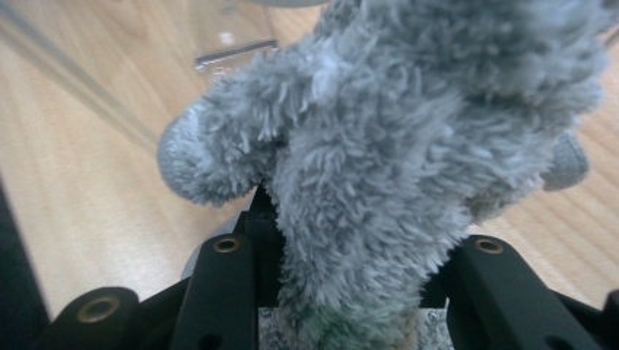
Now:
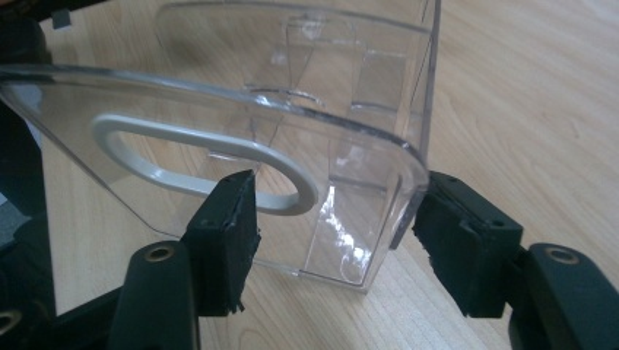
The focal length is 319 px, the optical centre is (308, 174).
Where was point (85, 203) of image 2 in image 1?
[44, 135]
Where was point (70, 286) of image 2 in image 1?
[53, 251]
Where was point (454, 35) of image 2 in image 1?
out of view
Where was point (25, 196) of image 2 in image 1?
out of view
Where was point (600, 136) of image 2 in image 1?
out of view
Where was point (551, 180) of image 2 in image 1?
out of view
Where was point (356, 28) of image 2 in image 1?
out of view
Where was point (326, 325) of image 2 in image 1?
hidden
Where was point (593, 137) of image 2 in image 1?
out of view
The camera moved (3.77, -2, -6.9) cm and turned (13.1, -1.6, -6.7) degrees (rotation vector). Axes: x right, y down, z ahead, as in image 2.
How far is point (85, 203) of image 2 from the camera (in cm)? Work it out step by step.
In image 1: (44, 135)
Lens distortion: small
With the camera's turn undone = (44, 135) rotated by (-13.1, 1.6, 6.7) degrees = (64, 179)
Parallax in y = 179 − 203 = -24 px
Pixels from centre = 179 − 174 = 5 px
Depth = (focal length × move down − pixels from centre × move ahead) / parallax = (319 × (-2) − 5 × (-6.9)) / (-24) = (-638 − (-34.5)) / (-24) = -603.5 / (-24) = 25.1 cm
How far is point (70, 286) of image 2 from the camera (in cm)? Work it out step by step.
In image 1: (53, 251)
Lens distortion: small
With the camera's turn undone = (53, 251) rotated by (-13.1, 1.6, 6.7) degrees = (37, 298)
Parallax in x = 37 − 70 = -33 px
Pixels from centre = 37 − 308 = -271 px
Depth = (focal length × move right − pixels from centre × move ahead) / parallax = (319 × 3.77 − (-271) × (-6.9)) / (-33) = (1202.63 − 1869.9) / (-33) = -667.27 / (-33) = 20.2 cm
